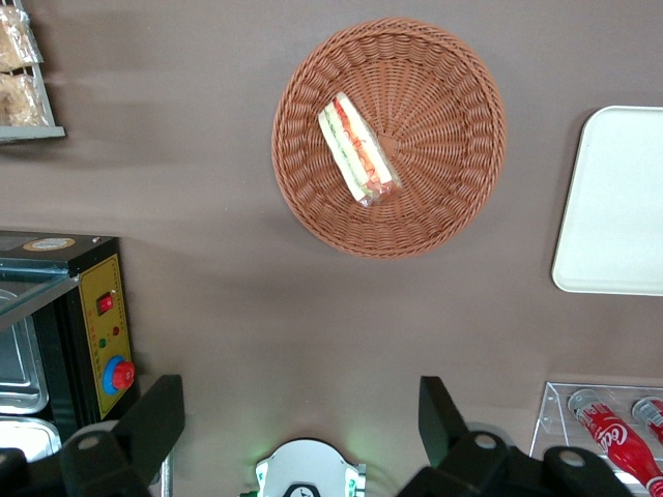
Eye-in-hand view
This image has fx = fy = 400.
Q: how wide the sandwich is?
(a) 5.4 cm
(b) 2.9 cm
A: (a)
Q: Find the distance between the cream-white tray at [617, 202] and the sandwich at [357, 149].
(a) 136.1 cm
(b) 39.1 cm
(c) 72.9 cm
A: (b)
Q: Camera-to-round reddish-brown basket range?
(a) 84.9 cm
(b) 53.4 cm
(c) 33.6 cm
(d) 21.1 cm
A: (b)
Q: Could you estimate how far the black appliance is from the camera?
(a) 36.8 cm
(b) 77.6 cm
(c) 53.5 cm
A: (c)
